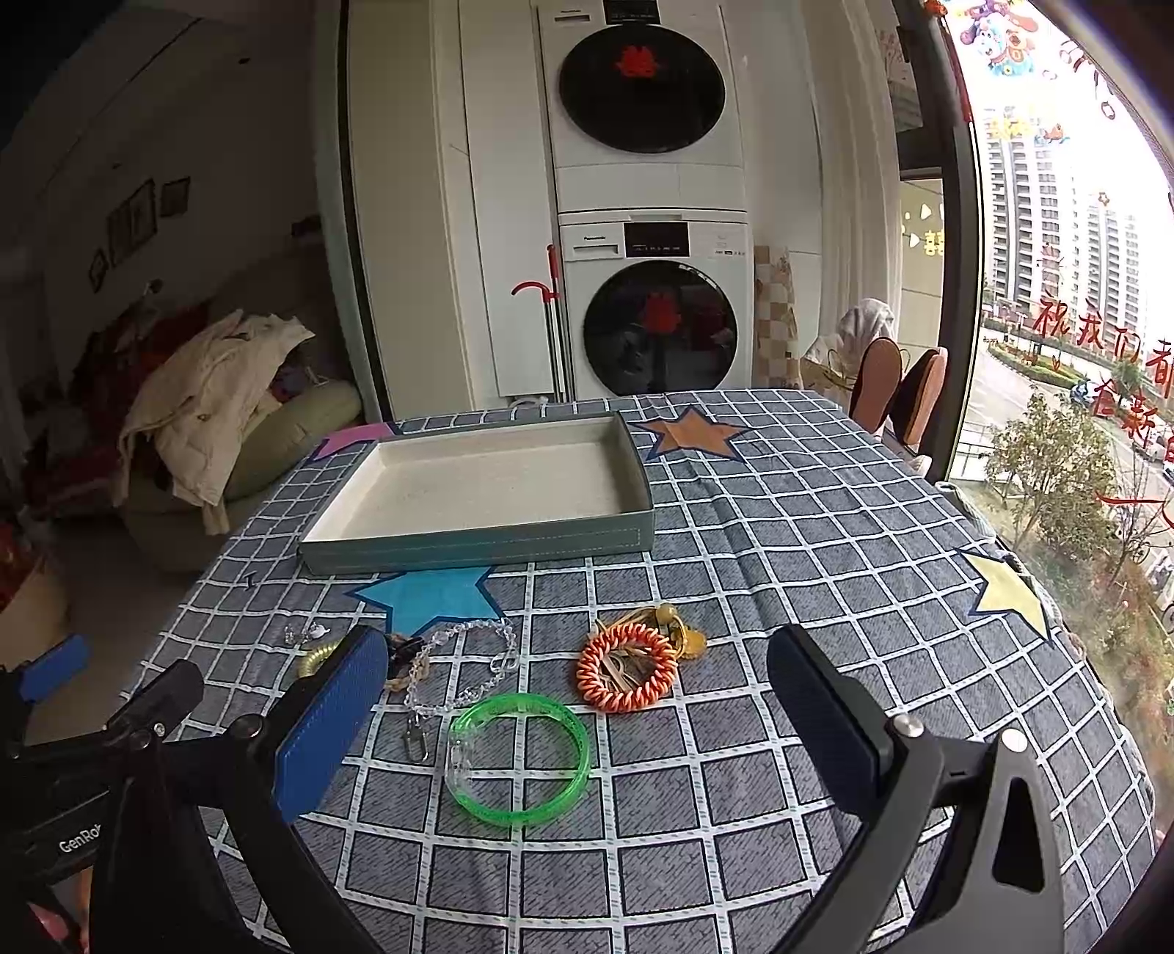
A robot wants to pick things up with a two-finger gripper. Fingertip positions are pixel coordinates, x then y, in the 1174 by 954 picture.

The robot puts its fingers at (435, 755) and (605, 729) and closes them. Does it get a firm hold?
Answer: Yes

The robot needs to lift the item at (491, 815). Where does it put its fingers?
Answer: [[552, 746], [602, 724]]

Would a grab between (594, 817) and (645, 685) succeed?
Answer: No

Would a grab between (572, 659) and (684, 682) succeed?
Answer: Yes

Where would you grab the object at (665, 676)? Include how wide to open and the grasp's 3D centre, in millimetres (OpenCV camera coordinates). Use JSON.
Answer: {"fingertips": [[558, 675], [694, 671]], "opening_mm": 76, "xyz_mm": [29, 97, 238]}

